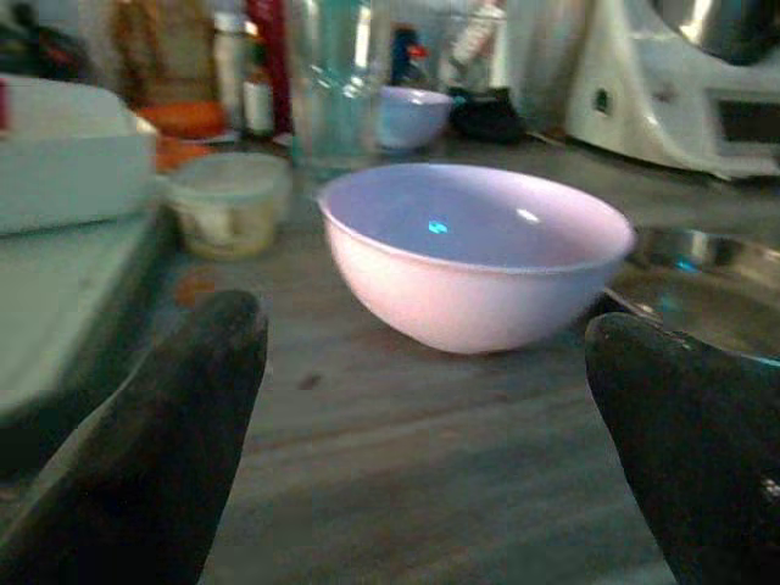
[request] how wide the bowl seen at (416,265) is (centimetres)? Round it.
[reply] It measures about 12 centimetres.
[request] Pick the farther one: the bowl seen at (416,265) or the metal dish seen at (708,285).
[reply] The metal dish lies farther out.
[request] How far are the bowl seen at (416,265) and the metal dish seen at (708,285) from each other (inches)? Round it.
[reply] About 8 inches, straight-line.
